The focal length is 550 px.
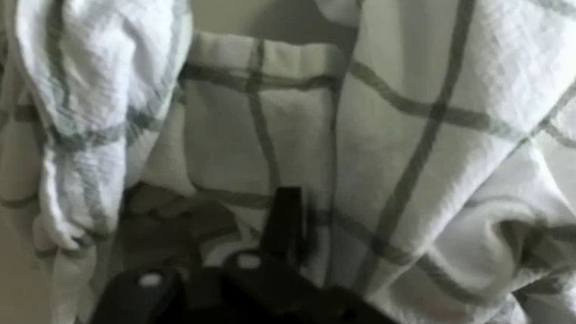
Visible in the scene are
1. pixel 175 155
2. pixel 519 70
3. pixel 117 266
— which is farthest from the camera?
pixel 117 266

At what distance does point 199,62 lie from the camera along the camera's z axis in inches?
6.34

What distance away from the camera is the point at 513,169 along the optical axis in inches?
5.76

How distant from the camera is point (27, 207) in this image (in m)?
0.176

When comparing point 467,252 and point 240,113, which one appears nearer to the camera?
point 467,252

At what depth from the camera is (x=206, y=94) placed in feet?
0.538

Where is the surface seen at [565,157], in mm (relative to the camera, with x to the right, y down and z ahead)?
(100, -2, 190)

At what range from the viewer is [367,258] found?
13.2 centimetres

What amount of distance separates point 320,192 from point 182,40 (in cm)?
5.3

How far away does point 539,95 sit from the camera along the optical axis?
0.415ft

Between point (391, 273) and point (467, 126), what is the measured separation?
3.8 centimetres

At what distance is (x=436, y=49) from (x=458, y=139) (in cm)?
2.4

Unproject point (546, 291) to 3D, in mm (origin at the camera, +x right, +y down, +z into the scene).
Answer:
(76, 38, 156)

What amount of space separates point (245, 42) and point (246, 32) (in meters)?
0.034

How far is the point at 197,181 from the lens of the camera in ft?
0.569

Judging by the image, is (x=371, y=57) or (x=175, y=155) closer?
(x=371, y=57)

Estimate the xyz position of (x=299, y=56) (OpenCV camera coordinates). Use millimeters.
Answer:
(3, -29, 150)

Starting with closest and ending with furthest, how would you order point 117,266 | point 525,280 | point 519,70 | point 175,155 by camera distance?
point 519,70 < point 525,280 < point 175,155 < point 117,266

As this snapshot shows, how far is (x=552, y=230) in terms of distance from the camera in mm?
145

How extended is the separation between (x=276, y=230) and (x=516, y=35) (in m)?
0.073

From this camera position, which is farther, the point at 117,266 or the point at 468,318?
the point at 117,266

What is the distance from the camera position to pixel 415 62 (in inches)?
5.34

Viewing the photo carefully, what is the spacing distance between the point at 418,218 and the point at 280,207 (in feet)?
0.120
